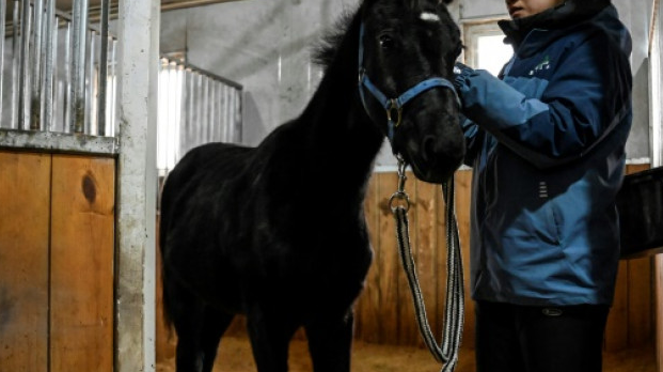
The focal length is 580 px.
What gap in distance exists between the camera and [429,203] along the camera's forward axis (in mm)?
4729

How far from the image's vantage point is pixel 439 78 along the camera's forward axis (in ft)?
4.72

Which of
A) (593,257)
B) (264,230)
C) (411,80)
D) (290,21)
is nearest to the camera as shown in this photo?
(593,257)

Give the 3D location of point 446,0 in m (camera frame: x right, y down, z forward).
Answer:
(0.39, -0.63, 1.93)

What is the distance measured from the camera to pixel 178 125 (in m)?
5.73

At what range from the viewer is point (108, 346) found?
143 centimetres

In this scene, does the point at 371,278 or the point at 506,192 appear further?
the point at 371,278

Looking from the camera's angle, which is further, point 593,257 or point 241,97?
point 241,97

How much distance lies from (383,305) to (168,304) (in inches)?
83.9

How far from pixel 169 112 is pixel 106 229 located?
188 inches

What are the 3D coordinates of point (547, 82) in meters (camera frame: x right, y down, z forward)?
(0.49, -0.23, 1.29)

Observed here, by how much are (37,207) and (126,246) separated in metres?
0.22

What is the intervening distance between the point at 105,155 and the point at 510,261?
98 centimetres

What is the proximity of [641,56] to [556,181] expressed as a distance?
443 cm

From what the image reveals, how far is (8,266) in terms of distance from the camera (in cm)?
129

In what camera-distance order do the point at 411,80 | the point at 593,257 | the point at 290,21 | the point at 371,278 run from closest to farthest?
the point at 593,257 → the point at 411,80 → the point at 371,278 → the point at 290,21

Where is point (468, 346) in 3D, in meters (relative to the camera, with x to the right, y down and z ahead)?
(1.05, 1.23, 4.44)

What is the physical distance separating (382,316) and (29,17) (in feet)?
12.6

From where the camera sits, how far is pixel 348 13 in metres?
2.09

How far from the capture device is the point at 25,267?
131cm

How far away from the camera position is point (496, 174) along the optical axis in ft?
4.47

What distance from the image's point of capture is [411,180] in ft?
16.0
